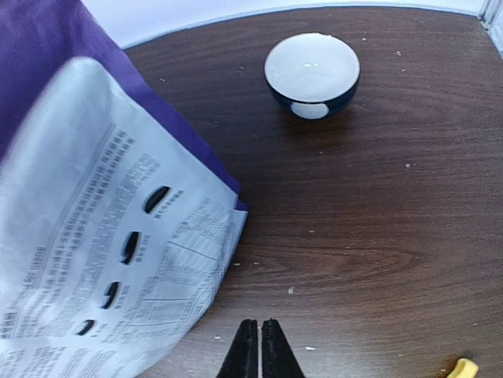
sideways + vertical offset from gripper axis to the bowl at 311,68 71 mm right, then 100 mm up
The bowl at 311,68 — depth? 322 mm
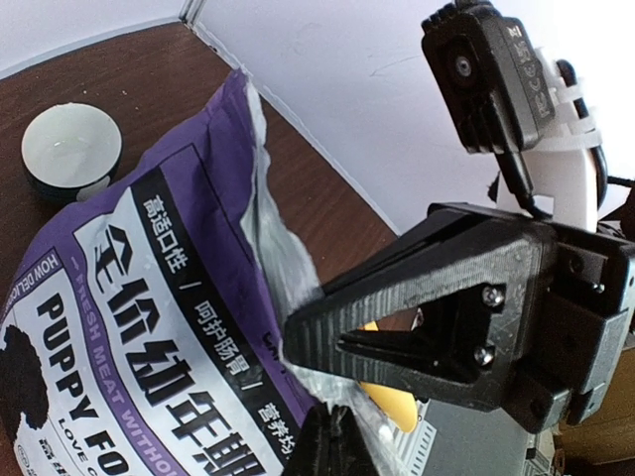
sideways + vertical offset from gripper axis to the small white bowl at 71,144 289 mm left, then 74 mm up
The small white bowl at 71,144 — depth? 289 mm
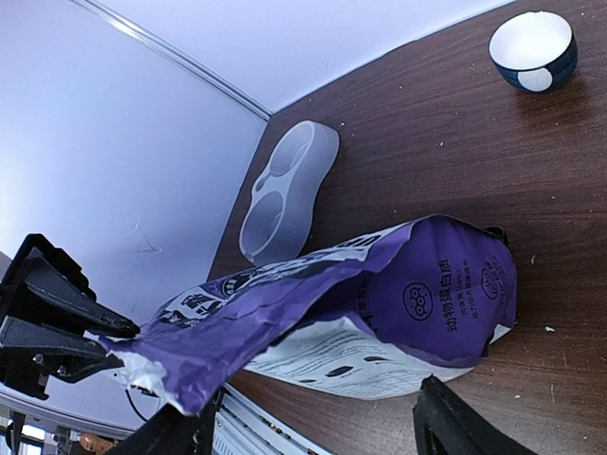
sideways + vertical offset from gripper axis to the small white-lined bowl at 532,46 276 mm right, then 174 mm up
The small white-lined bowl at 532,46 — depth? 290 mm
